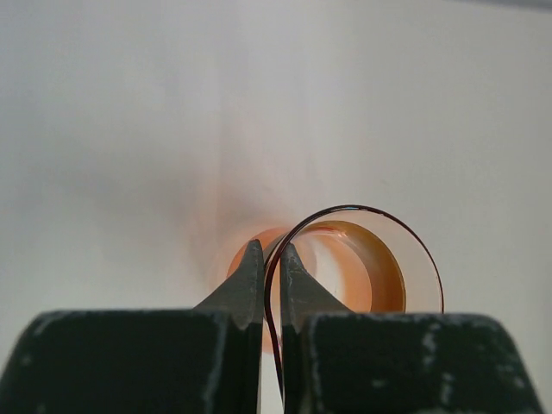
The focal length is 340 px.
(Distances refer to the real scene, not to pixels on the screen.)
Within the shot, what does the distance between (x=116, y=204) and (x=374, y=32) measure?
25.9cm

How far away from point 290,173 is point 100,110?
14.9 centimetres

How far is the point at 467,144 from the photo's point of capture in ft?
1.031

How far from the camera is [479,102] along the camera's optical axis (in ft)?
1.046

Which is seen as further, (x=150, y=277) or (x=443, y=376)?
(x=150, y=277)

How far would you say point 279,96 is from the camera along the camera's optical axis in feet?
0.899

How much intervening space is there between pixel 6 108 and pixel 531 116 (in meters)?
0.453

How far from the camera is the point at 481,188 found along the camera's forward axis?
317 mm

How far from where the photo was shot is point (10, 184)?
0.229 metres

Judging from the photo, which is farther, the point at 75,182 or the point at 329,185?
the point at 329,185

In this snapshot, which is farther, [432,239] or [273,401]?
[432,239]

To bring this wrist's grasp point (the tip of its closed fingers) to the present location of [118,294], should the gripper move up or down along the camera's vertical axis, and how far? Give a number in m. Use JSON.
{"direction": "down", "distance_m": 0.044}

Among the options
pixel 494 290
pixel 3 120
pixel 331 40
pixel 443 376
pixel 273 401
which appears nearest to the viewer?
pixel 443 376

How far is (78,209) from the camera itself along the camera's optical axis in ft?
0.782

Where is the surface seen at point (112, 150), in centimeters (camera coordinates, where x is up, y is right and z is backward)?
(4.3, -12.1, -24.4)

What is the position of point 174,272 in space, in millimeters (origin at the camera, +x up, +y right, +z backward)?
(-47, -78, -252)

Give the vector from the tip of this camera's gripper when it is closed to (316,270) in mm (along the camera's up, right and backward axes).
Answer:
(-27, 29, -101)

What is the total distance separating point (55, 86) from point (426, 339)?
0.938ft

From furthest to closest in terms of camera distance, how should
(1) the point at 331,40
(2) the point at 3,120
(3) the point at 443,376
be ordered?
1. (1) the point at 331,40
2. (2) the point at 3,120
3. (3) the point at 443,376

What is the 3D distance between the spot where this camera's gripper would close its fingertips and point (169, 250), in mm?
130

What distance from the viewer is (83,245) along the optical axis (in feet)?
0.781

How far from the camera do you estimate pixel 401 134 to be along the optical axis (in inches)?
11.76

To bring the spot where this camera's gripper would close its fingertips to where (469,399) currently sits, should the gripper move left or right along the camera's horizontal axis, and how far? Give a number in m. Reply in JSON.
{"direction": "right", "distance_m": 0.019}

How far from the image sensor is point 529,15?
0.335 metres

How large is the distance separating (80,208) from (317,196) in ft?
0.586

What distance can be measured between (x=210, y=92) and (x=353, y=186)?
0.139 metres

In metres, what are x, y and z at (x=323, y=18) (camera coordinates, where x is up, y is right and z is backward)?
(0.162, 0.037, -0.284)
